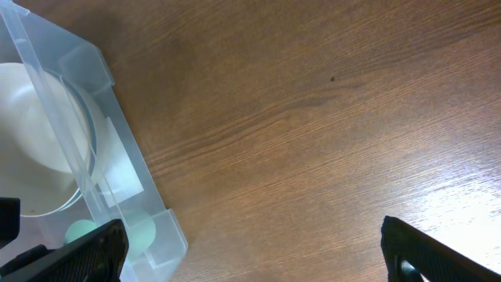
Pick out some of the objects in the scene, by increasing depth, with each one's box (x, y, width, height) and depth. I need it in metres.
- green round object: [124, 209, 32, 53], 0.383 m
- clear plastic bin: [0, 0, 187, 281], 0.384 m
- white bowl: [0, 63, 106, 153], 0.389 m

